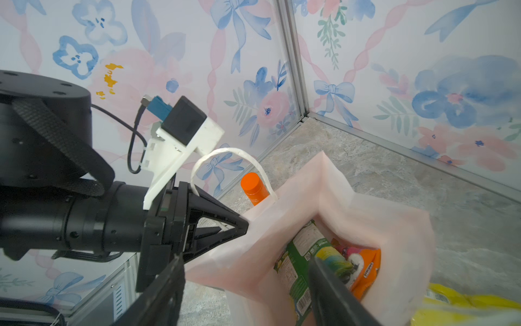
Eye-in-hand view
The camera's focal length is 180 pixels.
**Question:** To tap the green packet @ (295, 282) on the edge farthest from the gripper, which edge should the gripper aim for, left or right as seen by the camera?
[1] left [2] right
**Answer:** [2] right

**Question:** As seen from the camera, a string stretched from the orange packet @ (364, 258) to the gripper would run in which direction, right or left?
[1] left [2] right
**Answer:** [1] left

